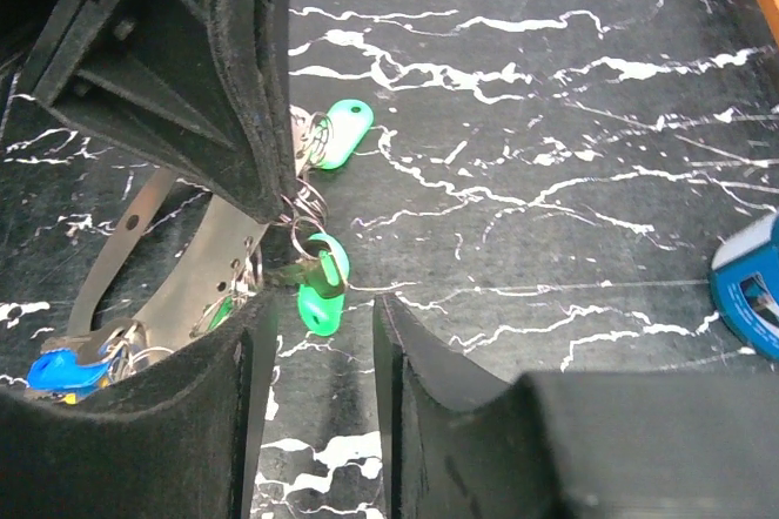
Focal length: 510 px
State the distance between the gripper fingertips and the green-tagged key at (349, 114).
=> 14.2 cm
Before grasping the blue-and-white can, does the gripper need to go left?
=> No
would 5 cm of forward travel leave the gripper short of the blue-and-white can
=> No
